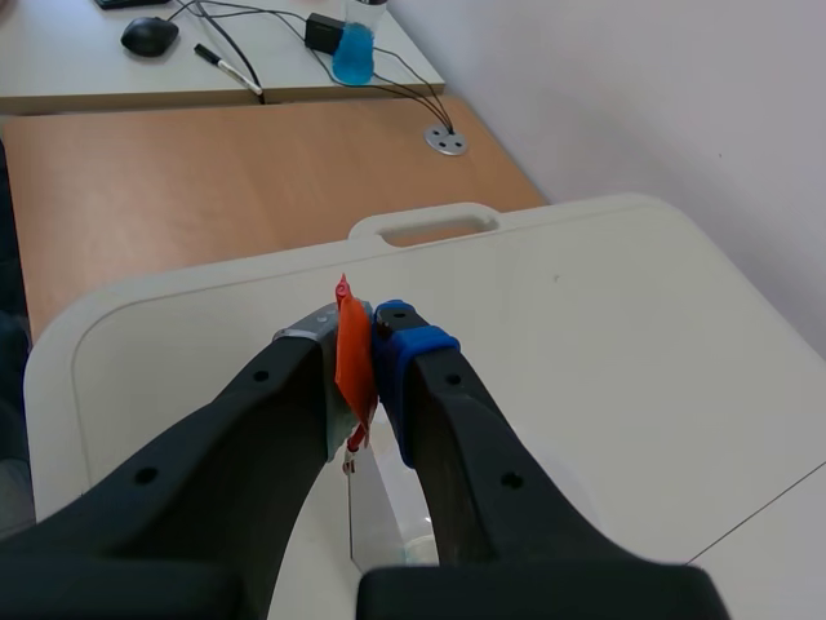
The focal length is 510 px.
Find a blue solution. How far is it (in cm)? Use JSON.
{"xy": [354, 54], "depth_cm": 82.1}
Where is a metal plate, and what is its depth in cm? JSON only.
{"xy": [448, 142], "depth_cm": 83.6}
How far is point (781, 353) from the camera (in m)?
0.419
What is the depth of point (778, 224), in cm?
55.0
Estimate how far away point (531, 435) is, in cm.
31.0
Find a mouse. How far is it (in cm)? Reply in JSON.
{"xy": [147, 38], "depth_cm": 72.7}
